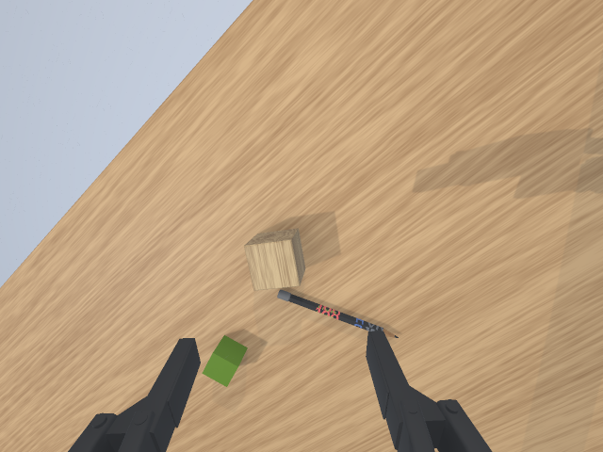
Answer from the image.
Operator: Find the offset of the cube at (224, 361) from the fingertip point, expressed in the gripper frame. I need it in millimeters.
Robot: left: 71 mm, down: 143 mm and forward: 114 mm
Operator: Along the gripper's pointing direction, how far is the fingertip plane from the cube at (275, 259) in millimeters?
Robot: 115 mm
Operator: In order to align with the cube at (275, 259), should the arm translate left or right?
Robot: left
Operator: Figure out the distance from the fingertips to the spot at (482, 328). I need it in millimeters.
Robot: 248 mm
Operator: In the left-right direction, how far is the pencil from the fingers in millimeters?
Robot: right: 45 mm
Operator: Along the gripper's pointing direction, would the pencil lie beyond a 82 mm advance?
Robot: yes
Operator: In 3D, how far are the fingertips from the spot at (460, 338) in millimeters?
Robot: 239 mm
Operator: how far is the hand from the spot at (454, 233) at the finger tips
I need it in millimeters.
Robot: 210 mm
